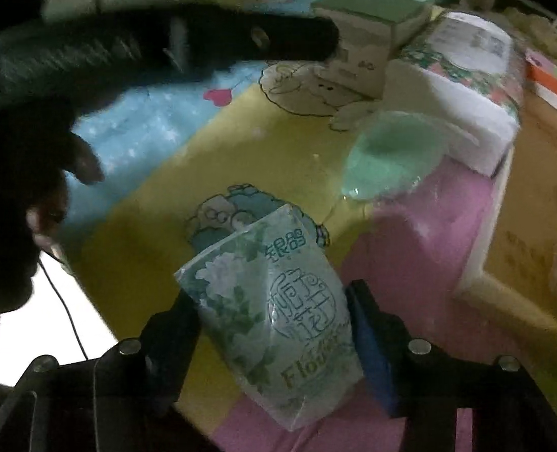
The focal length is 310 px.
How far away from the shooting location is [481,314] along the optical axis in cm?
11.8

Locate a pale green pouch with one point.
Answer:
(392,157)

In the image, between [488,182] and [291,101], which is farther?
[291,101]

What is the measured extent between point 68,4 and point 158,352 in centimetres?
39.2

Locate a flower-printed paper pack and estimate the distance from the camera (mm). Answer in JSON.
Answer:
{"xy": [463, 70], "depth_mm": 124}

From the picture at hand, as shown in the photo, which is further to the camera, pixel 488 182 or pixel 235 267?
pixel 488 182

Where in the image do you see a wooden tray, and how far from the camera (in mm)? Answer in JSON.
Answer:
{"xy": [534, 223], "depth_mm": 136}

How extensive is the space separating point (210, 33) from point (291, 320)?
0.278 ft

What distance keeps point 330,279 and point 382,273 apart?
4.2 cm

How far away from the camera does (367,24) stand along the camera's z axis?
0.147 meters

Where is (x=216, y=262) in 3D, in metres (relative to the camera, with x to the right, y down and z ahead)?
(-0.021, 0.012, 0.102)

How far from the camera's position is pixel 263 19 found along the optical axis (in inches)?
2.75

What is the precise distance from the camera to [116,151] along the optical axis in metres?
0.197

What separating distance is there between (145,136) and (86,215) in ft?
0.228

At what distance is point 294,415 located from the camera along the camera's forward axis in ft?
0.318

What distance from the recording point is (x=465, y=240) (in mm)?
137

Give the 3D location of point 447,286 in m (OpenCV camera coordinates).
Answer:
(0.078, 0.029, 0.128)

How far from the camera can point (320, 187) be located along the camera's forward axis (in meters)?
0.164

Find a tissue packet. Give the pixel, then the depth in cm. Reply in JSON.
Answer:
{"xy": [275, 314], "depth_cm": 9.7}

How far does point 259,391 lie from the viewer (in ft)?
0.314

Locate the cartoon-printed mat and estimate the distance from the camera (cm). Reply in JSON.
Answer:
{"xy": [163, 182], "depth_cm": 17.8}

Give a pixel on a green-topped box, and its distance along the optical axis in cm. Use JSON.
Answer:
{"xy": [374, 4], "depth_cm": 14.9}

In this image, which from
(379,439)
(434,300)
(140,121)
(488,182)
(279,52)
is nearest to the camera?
(279,52)
